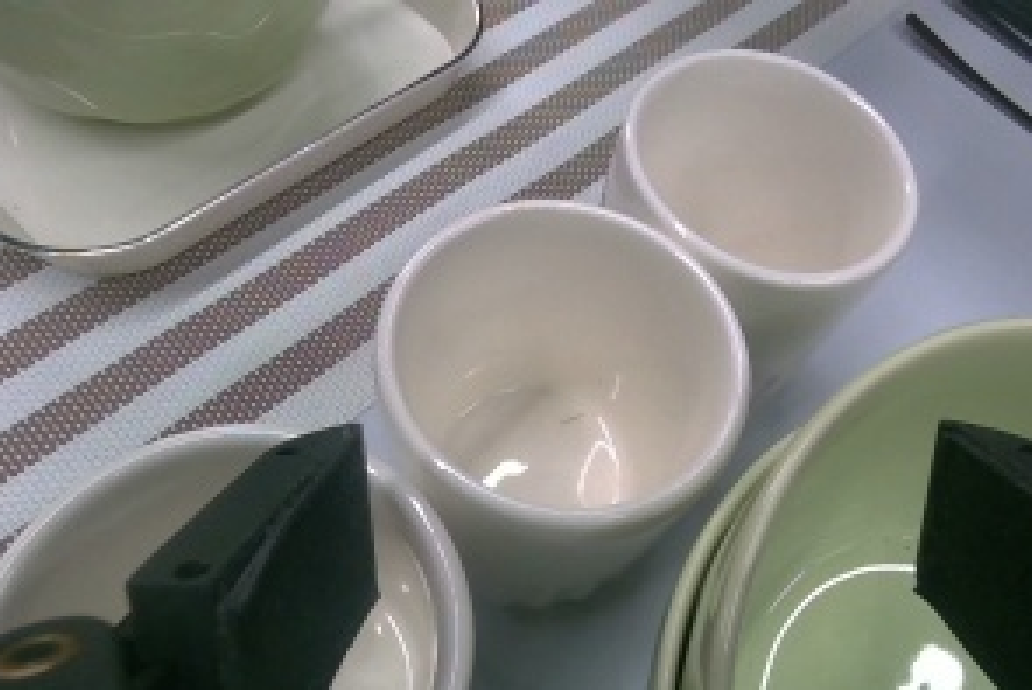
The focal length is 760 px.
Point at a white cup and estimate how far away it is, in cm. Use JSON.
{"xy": [760, 166], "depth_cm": 18.7}
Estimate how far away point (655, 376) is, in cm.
15.9
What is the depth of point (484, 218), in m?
0.133
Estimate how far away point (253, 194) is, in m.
0.196
